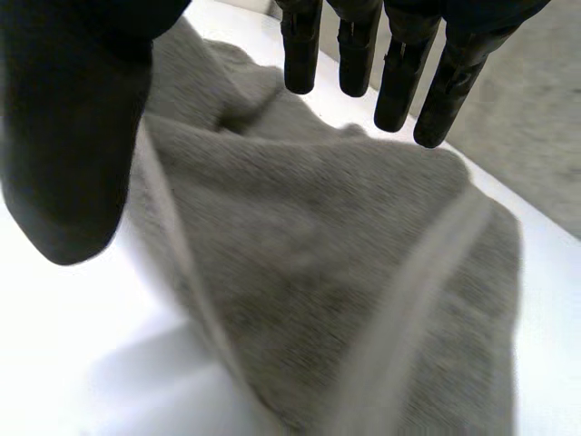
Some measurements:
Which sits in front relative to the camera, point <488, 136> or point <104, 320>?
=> Point <104, 320>
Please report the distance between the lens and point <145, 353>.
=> 19.4cm
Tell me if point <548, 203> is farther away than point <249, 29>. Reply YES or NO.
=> NO
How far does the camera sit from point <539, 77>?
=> 55.3cm
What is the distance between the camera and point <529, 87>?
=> 56.5cm
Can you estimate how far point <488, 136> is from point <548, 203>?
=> 14.5cm
